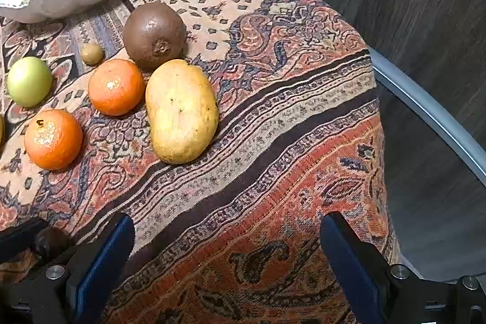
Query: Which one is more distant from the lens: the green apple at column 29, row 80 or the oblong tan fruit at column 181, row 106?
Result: the green apple
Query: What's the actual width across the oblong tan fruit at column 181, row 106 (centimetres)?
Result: around 4.6 cm
